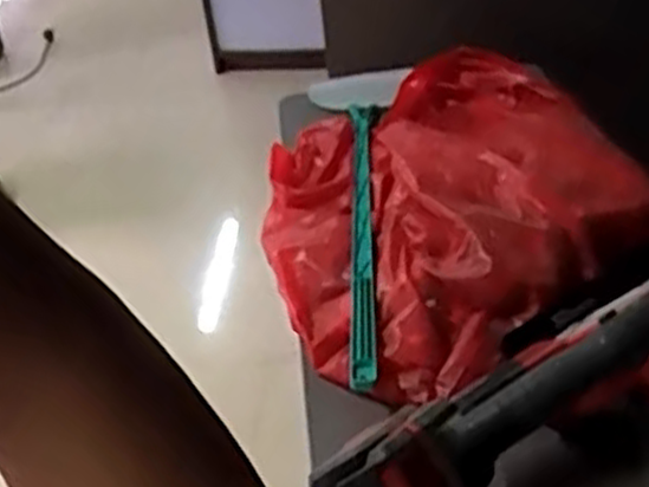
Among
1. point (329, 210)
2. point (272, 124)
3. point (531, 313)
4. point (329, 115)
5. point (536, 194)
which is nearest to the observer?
point (531, 313)

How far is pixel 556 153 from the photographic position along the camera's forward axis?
83.8cm

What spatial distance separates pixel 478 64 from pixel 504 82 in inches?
2.02

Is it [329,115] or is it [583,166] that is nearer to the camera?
[583,166]

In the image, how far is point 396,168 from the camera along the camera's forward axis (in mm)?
875

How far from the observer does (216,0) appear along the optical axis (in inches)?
85.60

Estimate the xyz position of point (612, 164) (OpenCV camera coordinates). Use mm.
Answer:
(263, -72, 812)

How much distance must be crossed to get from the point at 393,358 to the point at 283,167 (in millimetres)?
289

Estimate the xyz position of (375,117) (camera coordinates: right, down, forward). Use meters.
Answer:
(0.057, -0.141, 1.005)

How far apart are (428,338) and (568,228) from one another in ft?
0.48

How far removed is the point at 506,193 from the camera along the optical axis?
0.79m

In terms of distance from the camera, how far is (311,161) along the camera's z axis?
95.8 cm

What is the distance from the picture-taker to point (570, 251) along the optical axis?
70.5 cm

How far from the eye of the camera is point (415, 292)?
0.72 meters

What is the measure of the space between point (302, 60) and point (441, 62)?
1.11m

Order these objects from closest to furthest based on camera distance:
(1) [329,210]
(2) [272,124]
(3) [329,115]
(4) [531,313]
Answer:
1. (4) [531,313]
2. (1) [329,210]
3. (3) [329,115]
4. (2) [272,124]

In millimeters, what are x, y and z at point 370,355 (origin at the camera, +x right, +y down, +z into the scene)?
(35, 85, 688)

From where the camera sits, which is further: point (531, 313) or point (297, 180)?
point (297, 180)

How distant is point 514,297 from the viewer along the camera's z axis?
0.70 meters

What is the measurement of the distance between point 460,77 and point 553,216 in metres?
0.33

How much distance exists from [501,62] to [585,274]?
0.39m

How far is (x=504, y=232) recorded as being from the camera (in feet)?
2.39

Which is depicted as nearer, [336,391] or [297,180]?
[336,391]
